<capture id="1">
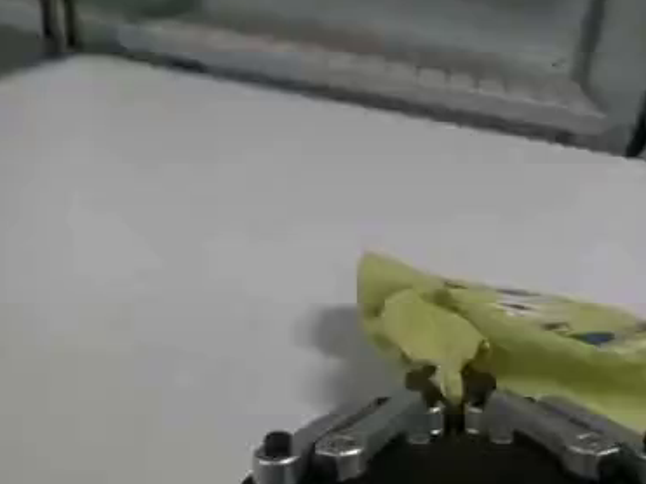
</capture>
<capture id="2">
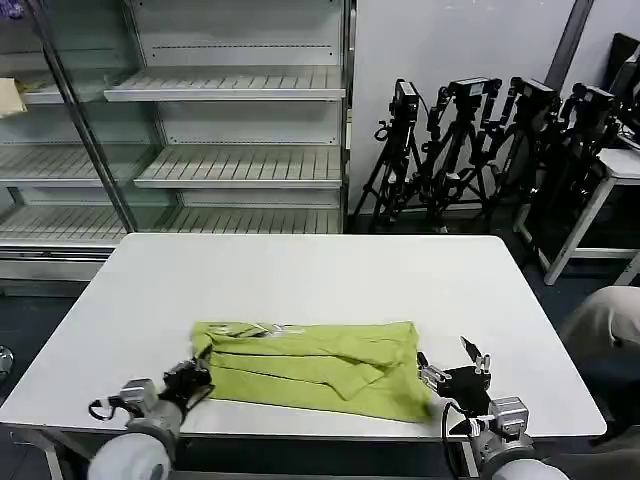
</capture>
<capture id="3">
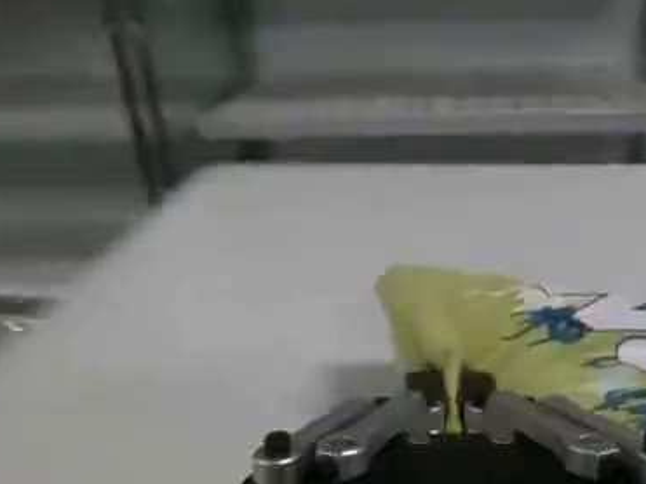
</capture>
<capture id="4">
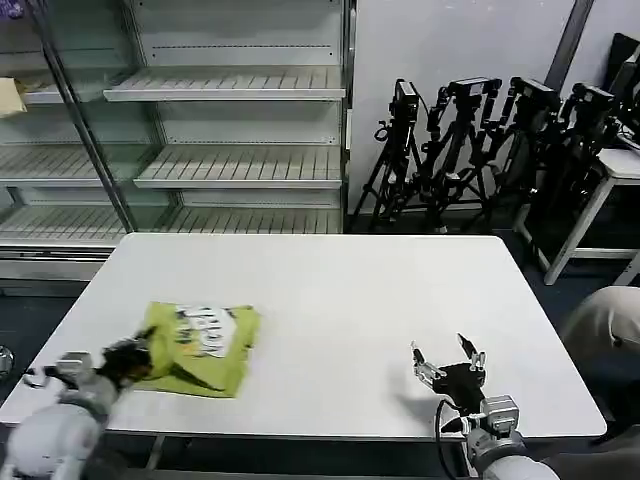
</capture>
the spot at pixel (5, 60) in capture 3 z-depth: 1.48 metres
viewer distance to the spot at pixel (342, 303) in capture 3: 0.37 metres
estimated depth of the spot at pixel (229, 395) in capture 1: 0.23 metres
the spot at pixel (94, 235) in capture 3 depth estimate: 1.51 metres
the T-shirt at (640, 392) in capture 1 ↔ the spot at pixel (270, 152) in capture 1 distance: 0.33 metres
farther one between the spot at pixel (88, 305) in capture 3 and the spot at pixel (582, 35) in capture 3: the spot at pixel (582, 35) in capture 3
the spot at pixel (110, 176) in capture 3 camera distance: 1.47 metres
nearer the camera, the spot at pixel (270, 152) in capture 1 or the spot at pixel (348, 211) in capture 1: the spot at pixel (348, 211) in capture 1
